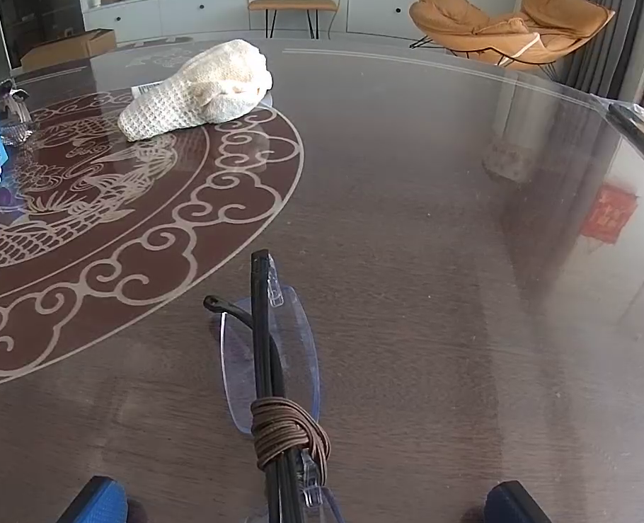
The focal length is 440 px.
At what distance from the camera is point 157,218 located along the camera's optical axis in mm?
203

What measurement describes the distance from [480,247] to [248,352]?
0.389 ft

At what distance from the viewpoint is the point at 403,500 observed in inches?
4.24

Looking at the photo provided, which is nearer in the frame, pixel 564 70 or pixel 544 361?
pixel 544 361

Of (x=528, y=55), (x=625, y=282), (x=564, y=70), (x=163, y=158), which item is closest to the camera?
(x=625, y=282)

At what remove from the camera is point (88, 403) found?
0.411 feet

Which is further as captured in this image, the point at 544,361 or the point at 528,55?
the point at 528,55

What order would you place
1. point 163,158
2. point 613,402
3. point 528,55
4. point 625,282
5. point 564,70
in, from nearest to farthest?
point 613,402
point 625,282
point 163,158
point 528,55
point 564,70

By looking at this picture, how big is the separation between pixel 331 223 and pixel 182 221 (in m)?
0.070

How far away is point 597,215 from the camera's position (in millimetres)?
237

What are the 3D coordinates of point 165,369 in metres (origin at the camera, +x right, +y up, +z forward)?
(-0.053, -0.035, 0.138)

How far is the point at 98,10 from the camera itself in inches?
96.67

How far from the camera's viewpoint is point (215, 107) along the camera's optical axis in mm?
267

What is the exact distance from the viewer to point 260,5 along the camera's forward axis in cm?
226.9

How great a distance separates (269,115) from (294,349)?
0.210 meters

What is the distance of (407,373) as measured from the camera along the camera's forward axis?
0.464ft

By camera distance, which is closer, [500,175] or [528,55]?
[500,175]

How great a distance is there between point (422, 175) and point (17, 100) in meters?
0.314

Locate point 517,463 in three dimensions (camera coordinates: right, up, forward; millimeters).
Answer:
(63, -60, 117)

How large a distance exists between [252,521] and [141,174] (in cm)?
20.2

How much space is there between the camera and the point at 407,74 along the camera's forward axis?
0.406 m

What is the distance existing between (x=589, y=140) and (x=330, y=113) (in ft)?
0.791

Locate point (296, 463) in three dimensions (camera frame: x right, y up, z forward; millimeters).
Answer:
(-6, -47, 94)
